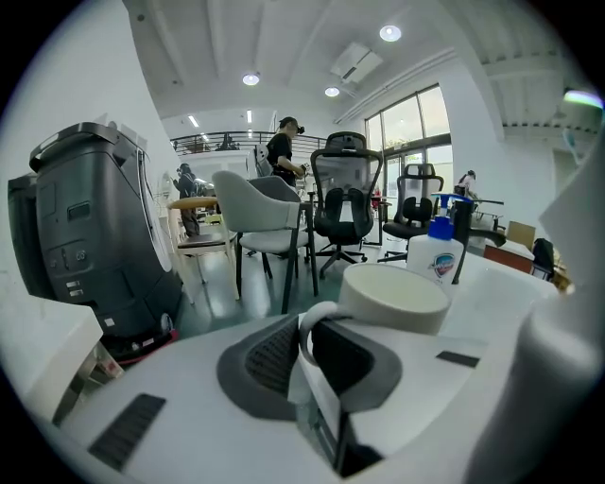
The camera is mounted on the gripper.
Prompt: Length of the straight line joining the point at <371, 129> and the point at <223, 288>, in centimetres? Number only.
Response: 696.3

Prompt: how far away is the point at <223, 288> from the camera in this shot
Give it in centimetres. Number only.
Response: 103.1

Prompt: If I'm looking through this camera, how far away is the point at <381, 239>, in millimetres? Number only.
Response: 2062

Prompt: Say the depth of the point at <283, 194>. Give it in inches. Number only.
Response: 36.4

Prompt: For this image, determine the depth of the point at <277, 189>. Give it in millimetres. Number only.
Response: 914

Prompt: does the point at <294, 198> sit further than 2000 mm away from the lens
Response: No.

